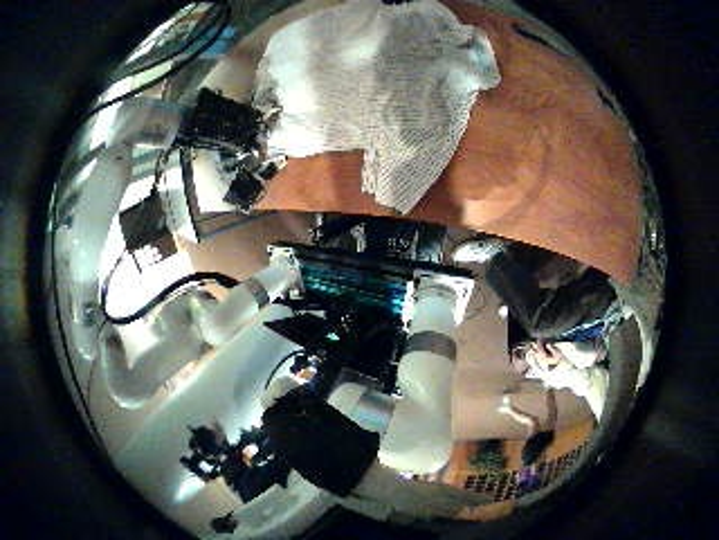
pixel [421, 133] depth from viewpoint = 19.1 cm
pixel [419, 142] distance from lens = 19.8 cm
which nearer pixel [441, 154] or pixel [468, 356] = pixel [441, 154]
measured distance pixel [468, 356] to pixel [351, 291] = 146.5 cm
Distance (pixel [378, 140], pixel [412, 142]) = 5.0 cm
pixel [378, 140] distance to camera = 21.6 cm
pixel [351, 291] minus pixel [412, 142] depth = 26.7 cm
